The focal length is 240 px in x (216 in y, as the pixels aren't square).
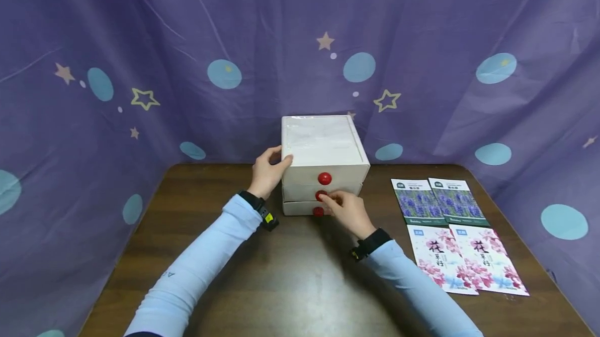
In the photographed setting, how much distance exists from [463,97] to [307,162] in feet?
1.496

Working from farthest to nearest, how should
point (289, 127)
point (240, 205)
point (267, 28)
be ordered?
point (289, 127) → point (267, 28) → point (240, 205)

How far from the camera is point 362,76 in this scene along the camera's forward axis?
54.8 centimetres

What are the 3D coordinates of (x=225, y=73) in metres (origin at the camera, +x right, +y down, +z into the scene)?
(-0.166, -0.234, 0.518)

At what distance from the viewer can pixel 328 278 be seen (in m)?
0.537

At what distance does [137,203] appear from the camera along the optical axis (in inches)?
23.77

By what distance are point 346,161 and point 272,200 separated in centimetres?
27.8

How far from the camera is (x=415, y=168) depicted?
0.800 meters

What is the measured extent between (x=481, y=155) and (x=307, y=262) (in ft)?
2.143

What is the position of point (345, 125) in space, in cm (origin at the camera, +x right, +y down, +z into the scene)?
(11.4, -11.9, 59.4)

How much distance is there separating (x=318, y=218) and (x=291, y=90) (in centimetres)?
37.0

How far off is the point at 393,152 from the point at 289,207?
384 mm

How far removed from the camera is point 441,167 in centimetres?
80.6

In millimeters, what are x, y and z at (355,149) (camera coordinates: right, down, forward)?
(123, -48, 533)

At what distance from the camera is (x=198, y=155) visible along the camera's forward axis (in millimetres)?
755

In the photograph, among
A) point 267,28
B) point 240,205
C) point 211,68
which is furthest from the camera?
point 211,68

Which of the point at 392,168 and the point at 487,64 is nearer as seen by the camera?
the point at 487,64

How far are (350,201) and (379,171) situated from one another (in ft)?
1.117

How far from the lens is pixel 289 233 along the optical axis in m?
0.610

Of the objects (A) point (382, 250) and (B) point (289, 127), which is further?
(B) point (289, 127)

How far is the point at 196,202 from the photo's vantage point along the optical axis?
0.667 metres

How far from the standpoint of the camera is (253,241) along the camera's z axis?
0.587 metres
